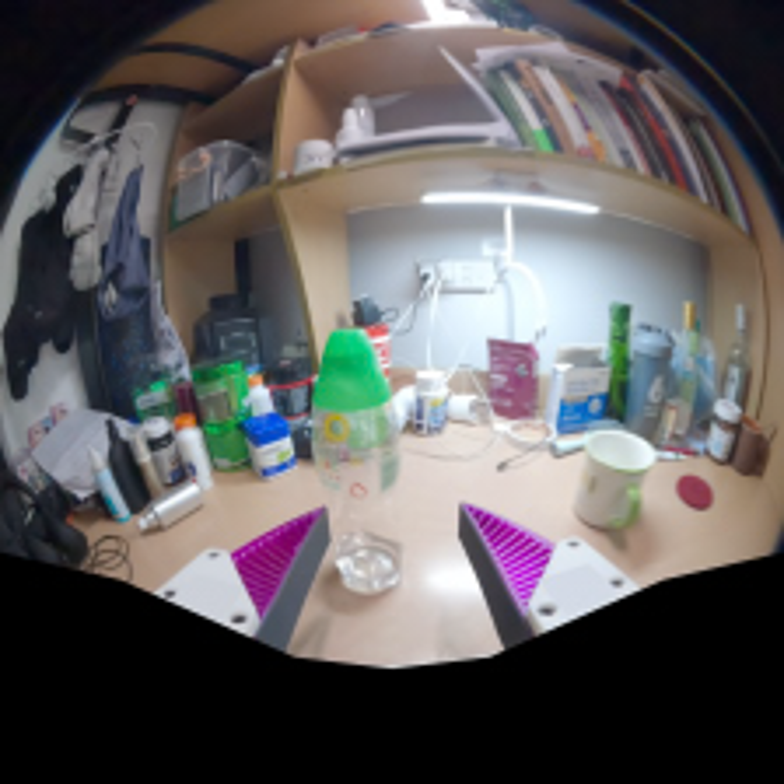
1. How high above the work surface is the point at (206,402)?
~4.9 inches
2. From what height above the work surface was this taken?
~10.0 inches
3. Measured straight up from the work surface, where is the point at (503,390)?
~2.4 inches
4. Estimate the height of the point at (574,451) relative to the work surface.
~0.0 inches
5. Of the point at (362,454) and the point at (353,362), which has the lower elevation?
the point at (362,454)
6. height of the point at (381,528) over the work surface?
~3.3 inches
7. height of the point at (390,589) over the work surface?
~0.0 inches
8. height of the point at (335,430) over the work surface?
~6.7 inches
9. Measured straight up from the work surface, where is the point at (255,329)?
~8.0 inches
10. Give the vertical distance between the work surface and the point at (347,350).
~8.6 inches
